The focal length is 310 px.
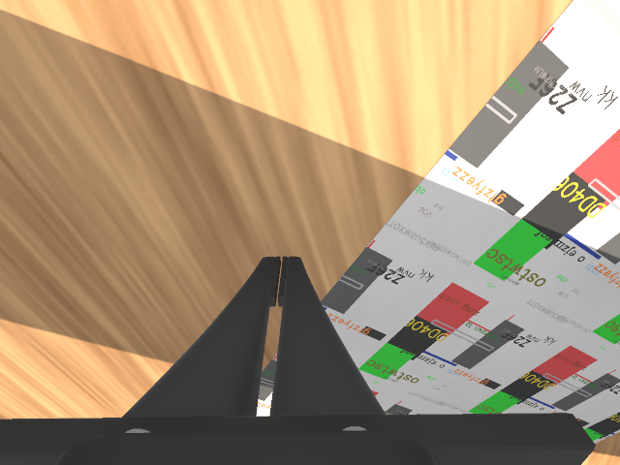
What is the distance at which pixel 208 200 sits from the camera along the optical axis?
10.3cm

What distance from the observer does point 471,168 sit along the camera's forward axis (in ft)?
0.321

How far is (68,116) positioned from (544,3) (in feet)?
0.425

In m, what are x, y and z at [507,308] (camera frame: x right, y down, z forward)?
(0.083, 0.032, 0.130)

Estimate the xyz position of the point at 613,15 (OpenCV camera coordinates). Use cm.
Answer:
(7.6, -5.4, 7.7)

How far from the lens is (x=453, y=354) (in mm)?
145

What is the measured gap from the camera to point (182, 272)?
0.389ft

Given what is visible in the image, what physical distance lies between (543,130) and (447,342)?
0.094m

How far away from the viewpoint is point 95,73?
0.272 ft

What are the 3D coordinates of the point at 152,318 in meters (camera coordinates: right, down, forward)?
(-0.067, 0.036, 0.131)

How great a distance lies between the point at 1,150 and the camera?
0.094m

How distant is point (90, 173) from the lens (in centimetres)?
9.8

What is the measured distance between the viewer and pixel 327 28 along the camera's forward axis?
78 mm

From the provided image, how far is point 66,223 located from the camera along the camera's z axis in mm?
107
